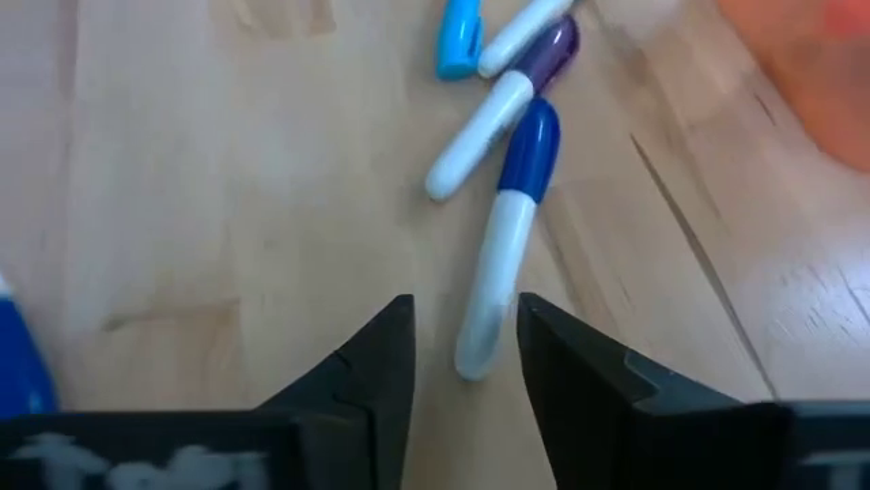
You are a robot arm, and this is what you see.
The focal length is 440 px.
| the purple-capped marker at (x=553, y=48) left or right of hand | right |
| alignment offset from the gripper's centerline to the blue-capped marker at (x=533, y=150) (millimeters; positive means right and up) | 20, 35 |
| TCP approach distance the blue-capped marker at (x=533, y=150) (millimeters) | 37 |
| Vertical direction from the tool axis to the purple-capped marker at (x=553, y=48) in wrist view | up |
